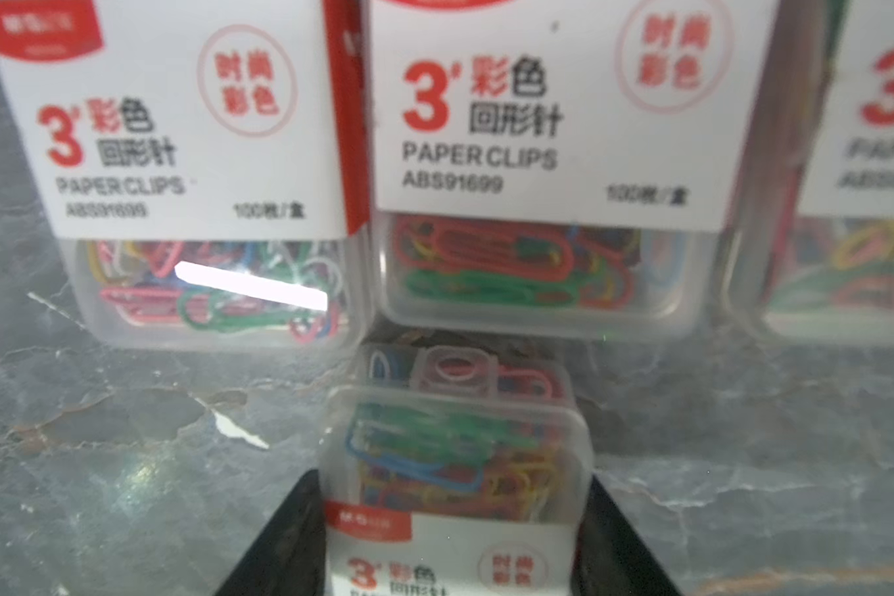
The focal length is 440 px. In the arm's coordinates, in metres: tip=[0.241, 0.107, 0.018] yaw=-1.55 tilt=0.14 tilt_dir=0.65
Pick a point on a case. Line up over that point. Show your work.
Case: at (878, 282)
Going straight down, the gripper lands at: (450, 484)
Offset right in the image ≈ 0.061 m
Offset up in the image ≈ 0.053 m
Image right, in the arm's axes = (cos(yaw), sin(yaw)) = (cos(-1.55), sin(-1.55)) = (0.021, -1.000)
Image up, in the arm's axes = (-sin(yaw), cos(yaw)) = (1.000, 0.021)
Move = offset right × image right + offset up × image up = 0.061 × (0.021, -1.000) + 0.053 × (1.000, 0.021) = (0.054, -0.060) m
New position = tip + move = (0.241, 0.107) + (0.054, -0.060) = (0.295, 0.047) m
Length of the move = √(0.054² + (-0.060)²) = 0.081 m
Lined up to begin with (within 0.02 m)? 0.081 ≥ 0.02, so no
